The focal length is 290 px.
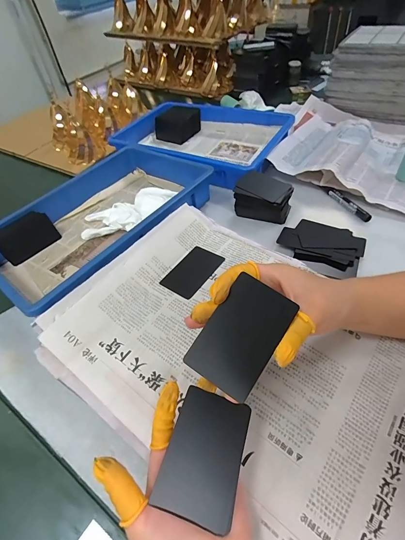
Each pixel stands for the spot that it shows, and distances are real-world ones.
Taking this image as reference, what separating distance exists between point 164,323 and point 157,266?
0.090m

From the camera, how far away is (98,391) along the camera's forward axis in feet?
1.015

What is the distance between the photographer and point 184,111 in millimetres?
752

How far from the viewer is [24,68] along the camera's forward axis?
118.4cm

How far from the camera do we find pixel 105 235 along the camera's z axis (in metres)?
0.530

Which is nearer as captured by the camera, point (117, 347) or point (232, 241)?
point (117, 347)

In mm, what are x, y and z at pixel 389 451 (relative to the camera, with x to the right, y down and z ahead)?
(164, 159, 256)

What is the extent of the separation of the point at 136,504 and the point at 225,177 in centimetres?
51.7

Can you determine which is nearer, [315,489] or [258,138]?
[315,489]

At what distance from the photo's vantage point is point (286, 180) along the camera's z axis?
1.862 feet

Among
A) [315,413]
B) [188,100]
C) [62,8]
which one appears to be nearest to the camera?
[315,413]

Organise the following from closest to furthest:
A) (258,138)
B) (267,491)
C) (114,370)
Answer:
(267,491)
(114,370)
(258,138)

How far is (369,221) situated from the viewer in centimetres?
48.3

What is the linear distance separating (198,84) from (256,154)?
0.502 meters

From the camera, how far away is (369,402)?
282 millimetres

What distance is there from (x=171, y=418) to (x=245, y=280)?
13.3 cm

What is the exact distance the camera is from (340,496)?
0.784 feet

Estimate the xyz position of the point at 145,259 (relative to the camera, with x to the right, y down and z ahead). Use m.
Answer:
(-0.080, -0.015, 0.407)

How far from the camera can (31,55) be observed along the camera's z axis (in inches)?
46.79

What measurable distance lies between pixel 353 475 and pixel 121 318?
0.282 metres

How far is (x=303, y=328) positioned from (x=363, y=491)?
0.486ft

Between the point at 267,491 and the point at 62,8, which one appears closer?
the point at 267,491

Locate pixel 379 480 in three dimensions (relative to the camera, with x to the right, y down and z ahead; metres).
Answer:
(0.147, 0.175, 0.243)
